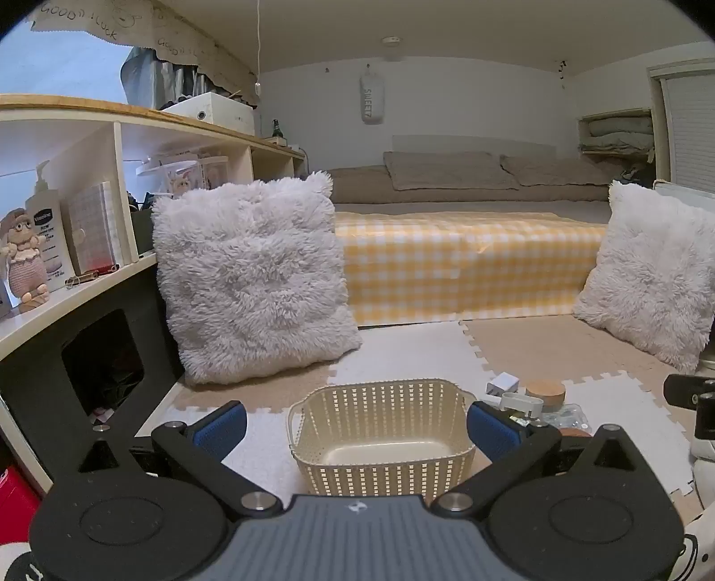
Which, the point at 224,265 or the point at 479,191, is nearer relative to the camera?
the point at 224,265

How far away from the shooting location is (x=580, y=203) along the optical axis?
5.211 ft

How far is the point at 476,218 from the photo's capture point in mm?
794

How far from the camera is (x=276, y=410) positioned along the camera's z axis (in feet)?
1.71

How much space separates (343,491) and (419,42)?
2159mm

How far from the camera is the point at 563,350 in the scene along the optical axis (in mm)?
587

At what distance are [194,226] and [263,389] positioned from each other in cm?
31.6

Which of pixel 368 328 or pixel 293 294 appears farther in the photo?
pixel 368 328

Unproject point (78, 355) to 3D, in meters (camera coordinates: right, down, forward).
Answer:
(-0.519, 0.057, 0.463)

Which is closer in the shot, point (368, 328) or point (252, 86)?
point (368, 328)

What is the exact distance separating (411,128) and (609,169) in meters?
1.41

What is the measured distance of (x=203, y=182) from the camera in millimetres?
872

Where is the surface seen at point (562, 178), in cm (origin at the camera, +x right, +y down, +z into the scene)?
(125.4, -89.7, 159.7)

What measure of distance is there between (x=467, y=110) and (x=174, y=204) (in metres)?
1.99

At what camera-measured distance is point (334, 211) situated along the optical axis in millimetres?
631

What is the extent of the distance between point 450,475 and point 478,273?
0.51 metres

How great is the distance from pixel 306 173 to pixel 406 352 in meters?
1.63

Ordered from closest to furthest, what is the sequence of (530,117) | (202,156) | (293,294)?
(293,294) < (202,156) < (530,117)

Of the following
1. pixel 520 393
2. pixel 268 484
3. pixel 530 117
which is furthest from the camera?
pixel 530 117

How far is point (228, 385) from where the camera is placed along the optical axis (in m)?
0.60

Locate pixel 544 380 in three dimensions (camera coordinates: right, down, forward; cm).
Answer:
(32.9, 9.6, 51.3)

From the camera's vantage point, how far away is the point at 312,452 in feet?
1.25

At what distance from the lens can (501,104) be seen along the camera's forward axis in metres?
1.70
